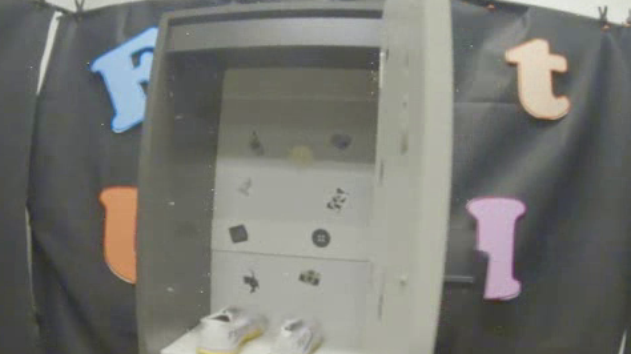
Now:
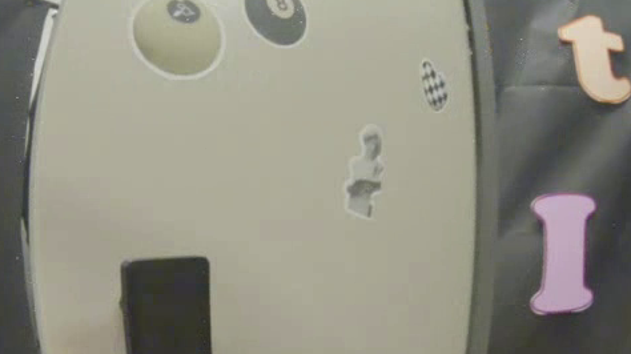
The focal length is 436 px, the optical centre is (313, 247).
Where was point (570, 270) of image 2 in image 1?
[500, 264]
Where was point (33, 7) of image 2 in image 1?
[41, 10]
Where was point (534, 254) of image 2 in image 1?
[467, 248]
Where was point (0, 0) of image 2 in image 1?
[12, 3]
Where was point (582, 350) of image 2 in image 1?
[511, 335]
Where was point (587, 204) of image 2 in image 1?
[518, 207]
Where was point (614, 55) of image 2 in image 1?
[556, 75]
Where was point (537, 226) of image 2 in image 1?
[471, 224]
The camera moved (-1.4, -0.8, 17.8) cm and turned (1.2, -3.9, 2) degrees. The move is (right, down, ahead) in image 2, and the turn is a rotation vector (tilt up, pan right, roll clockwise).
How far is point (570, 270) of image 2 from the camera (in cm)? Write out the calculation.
Same point in image 1: (500, 264)
Lens distortion: too large to triangulate
Depth ~ 87.2 cm
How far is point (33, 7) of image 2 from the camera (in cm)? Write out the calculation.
Same point in image 1: (41, 10)
Lens distortion: too large to triangulate
Depth ~ 88.2 cm
